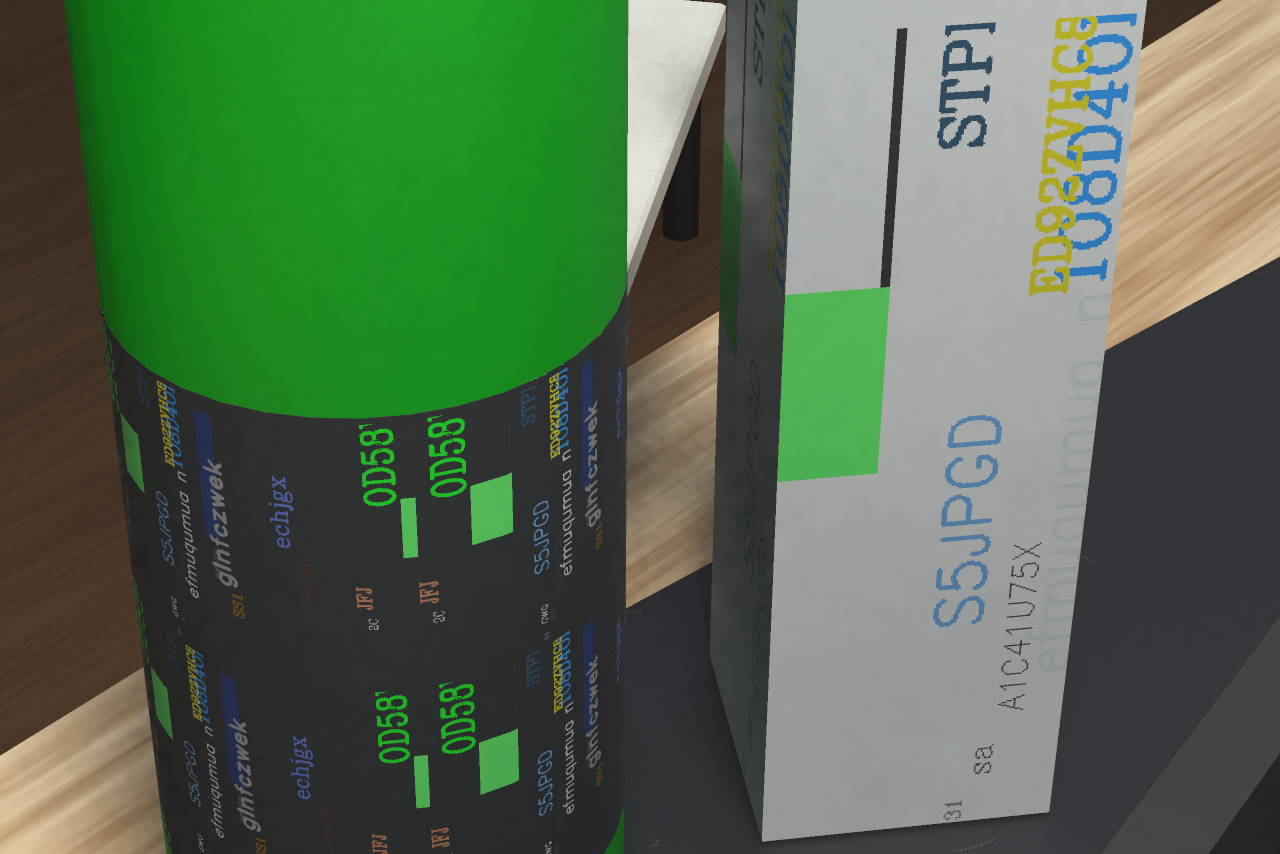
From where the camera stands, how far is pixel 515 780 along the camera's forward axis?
480 millimetres

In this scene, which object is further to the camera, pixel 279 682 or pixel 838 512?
pixel 838 512

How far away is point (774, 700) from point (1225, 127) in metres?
0.35

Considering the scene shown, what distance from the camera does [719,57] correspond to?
7.890ft

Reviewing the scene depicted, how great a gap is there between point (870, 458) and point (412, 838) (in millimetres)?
115

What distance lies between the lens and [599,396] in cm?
45.5

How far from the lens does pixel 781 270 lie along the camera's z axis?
501mm

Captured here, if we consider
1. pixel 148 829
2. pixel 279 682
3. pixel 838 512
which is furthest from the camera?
pixel 148 829

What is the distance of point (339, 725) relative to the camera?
1.519 feet

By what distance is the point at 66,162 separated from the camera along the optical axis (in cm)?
224.2

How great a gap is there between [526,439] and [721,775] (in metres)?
0.17

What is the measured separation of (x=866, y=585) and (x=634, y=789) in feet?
0.27

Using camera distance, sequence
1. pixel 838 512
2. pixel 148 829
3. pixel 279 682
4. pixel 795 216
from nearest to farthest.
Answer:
pixel 279 682
pixel 795 216
pixel 838 512
pixel 148 829

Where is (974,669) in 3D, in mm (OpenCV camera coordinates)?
(67, 49, 557)

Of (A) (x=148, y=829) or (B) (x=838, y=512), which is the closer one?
(B) (x=838, y=512)

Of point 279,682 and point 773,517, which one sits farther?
point 773,517

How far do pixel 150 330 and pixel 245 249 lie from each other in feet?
0.10

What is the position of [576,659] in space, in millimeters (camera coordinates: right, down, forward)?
(-11, 40, 478)

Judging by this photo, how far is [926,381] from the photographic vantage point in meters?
0.52

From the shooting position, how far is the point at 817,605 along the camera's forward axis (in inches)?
21.32

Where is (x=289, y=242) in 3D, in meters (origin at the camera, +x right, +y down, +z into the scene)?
(-0.052, -0.027, 0.411)

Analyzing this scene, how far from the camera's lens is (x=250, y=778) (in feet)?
1.56

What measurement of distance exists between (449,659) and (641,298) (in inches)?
63.87
